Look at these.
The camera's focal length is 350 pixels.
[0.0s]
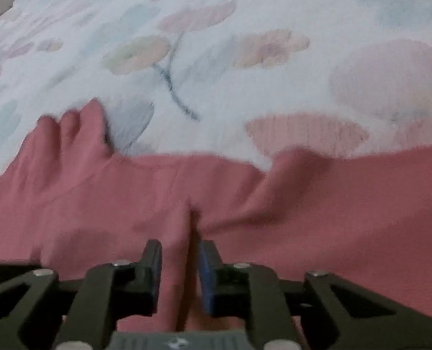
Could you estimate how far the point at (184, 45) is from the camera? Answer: 15.1 inches.
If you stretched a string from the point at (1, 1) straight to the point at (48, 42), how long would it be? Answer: 80.2 inches.
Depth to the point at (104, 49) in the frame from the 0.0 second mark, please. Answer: 18.6 inches.
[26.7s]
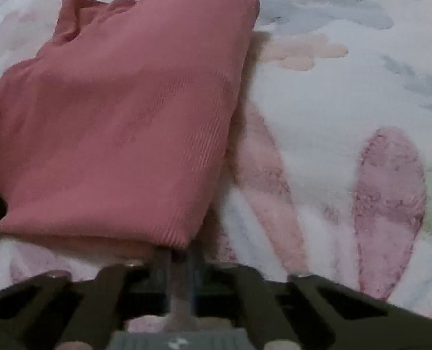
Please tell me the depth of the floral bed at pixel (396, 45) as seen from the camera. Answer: 10.0 inches.
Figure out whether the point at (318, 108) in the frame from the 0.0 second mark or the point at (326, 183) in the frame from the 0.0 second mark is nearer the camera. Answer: The point at (326, 183) in the frame from the 0.0 second mark.
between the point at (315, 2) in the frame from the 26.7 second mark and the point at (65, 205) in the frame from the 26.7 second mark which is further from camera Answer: The point at (315, 2) in the frame from the 26.7 second mark.
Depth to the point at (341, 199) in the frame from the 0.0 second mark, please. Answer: 7.6 inches.
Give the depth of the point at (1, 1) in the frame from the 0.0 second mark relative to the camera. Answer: 78.5 inches.
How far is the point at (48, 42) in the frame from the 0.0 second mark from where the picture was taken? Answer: 25.5 inches.
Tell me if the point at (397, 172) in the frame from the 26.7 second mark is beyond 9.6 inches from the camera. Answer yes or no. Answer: No.
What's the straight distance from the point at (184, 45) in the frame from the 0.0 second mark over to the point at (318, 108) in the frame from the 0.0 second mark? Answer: 7.8 inches.
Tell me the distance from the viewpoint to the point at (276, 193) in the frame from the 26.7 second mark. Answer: 7.2 inches.
